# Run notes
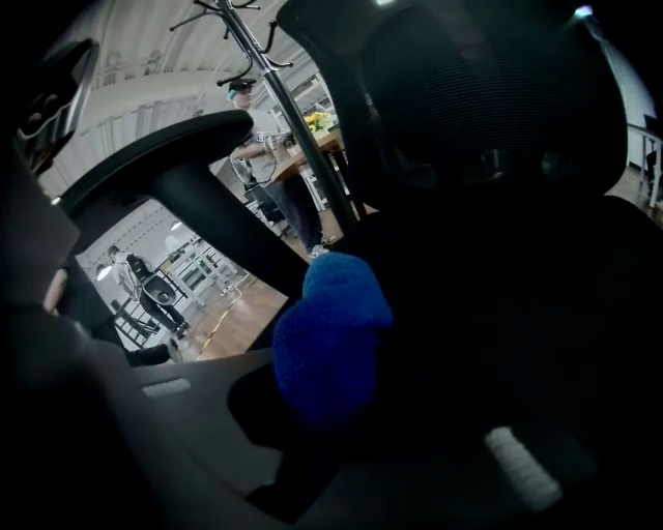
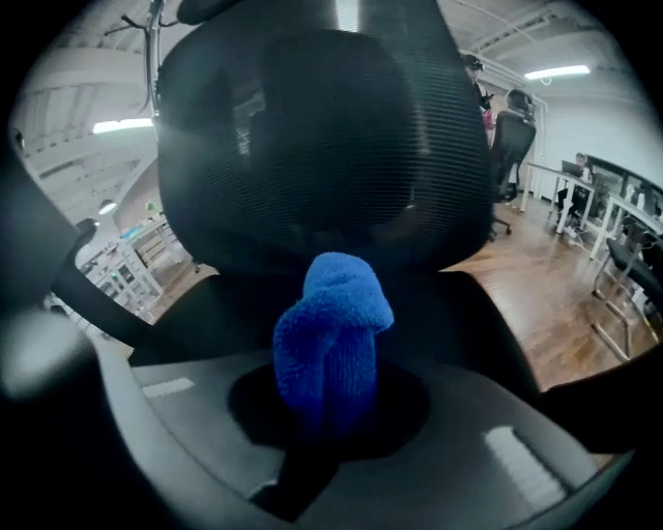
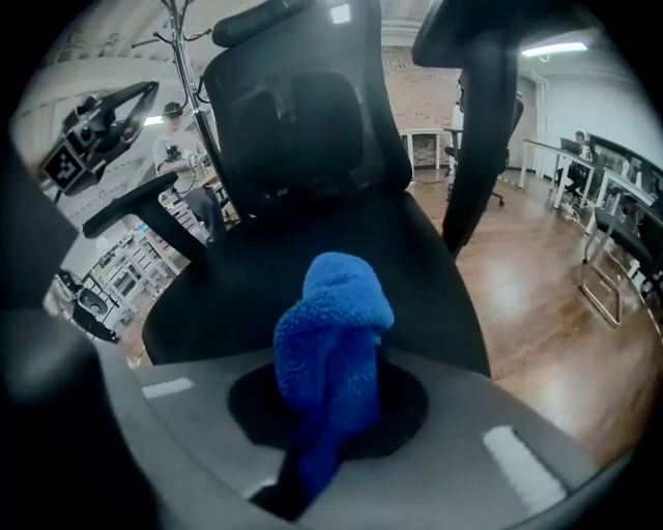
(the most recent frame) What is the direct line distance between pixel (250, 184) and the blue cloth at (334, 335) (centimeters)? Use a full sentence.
The distance from pixel (250, 184) to the blue cloth at (334, 335) is 45.5 cm.
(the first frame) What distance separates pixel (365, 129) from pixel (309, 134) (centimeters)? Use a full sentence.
The segment joining pixel (365, 129) and pixel (309, 134) has a length of 22.8 cm.
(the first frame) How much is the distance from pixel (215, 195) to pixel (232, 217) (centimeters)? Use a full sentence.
The direct distance between pixel (215, 195) and pixel (232, 217) works out to 2.8 cm.
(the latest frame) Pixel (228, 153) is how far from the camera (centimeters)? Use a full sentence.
From the lens, pixel (228, 153) is about 31.2 cm away.
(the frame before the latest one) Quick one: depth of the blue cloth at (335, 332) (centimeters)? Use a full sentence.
The camera is separated from the blue cloth at (335, 332) by 6.4 cm.
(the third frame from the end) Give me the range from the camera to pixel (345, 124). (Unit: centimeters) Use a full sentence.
Pixel (345, 124) lies at roughly 17.9 cm from the camera.
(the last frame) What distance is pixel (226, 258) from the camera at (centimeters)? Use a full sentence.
From where the picture was taken, pixel (226, 258) is about 30.5 cm away.
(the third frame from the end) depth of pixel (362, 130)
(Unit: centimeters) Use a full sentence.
Pixel (362, 130) lies at roughly 18.0 cm from the camera.
